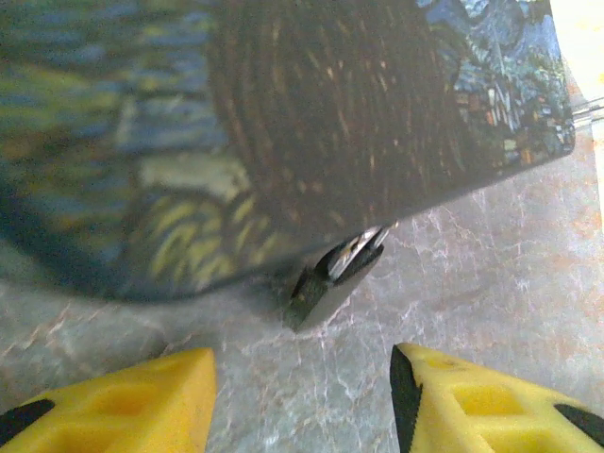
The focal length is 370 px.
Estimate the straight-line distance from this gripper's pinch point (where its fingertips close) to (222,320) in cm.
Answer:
3.1

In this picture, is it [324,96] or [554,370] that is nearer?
[324,96]

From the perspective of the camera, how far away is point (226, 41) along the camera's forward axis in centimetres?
3.4

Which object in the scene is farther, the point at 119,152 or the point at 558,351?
the point at 558,351

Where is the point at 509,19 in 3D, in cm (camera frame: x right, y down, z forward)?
(5.4, -5.3, 9.4)

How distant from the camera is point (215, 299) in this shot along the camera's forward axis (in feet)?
0.368

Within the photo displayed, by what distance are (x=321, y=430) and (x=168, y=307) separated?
0.074m

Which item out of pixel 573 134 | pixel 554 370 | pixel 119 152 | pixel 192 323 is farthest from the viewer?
pixel 554 370

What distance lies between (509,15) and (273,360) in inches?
4.74

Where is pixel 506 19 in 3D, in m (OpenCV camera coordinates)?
(0.053, -0.053, 0.093)

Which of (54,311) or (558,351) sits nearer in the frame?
(54,311)

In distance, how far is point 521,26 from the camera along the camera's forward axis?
0.331 feet

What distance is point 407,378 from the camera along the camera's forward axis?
0.078 meters

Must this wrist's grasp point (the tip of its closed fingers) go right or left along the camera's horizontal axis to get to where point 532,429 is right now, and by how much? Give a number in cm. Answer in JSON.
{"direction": "right", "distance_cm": 3.5}

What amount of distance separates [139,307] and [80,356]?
0.017 m

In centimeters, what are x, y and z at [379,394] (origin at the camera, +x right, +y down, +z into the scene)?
(3.5, 7.1, 15.8)

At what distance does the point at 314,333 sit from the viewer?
13.7cm

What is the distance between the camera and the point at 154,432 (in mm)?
62

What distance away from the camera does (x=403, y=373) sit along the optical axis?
0.080 m

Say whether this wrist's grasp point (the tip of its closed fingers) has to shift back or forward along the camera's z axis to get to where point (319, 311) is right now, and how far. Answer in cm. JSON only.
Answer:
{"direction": "forward", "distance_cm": 2.6}

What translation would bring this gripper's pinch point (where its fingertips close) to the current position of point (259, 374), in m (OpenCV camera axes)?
(-0.014, 0.012, 0.025)

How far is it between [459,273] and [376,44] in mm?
197

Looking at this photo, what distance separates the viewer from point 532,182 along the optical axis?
1.122ft

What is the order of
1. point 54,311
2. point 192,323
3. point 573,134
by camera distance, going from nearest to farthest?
point 54,311 < point 192,323 < point 573,134

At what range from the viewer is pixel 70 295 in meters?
0.087

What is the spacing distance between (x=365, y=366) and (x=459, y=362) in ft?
0.265

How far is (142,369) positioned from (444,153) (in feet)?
0.241
